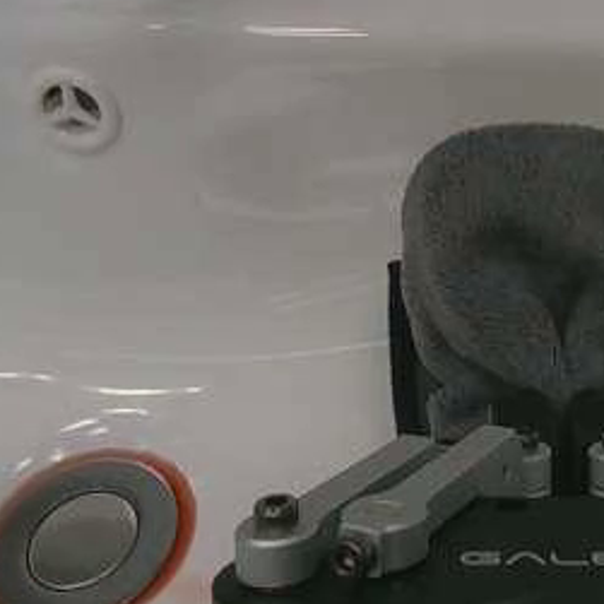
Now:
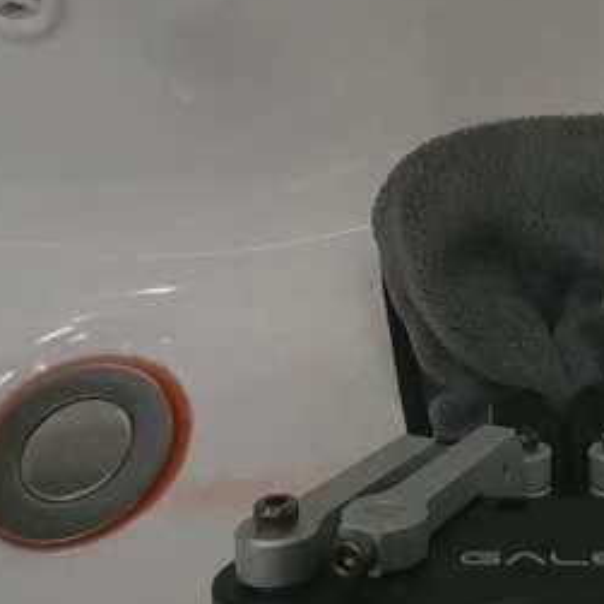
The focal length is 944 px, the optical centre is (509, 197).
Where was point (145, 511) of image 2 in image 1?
out of view
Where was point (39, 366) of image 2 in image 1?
[55, 456]
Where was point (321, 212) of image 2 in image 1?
[335, 327]
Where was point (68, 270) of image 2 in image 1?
[93, 366]
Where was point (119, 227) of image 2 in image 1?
[145, 328]
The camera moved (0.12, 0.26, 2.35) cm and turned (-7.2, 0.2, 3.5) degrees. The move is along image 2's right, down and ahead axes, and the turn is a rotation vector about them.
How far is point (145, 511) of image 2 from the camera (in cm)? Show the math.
Same point in image 1: out of view, so can't triangulate
Depth ≈ 27.0 cm
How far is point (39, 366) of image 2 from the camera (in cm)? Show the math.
Same point in image 1: (55, 456)
Lens distortion: small
With the camera's turn undone = (55, 456) rotated by (7.2, -0.2, -3.5) degrees = (76, 359)
Disparity in x = 76 - 39 = 37 px
Pixels from centre = 76 - 509 = -433 px
Depth = (focal length × move right - pixels from centre × move ahead) / disparity = (944 × 0.12 - (-433) × 2.35) / 37 = (113.28 - (-1017.55)) / 37 = 1130.83 / 37 = 30.6 cm
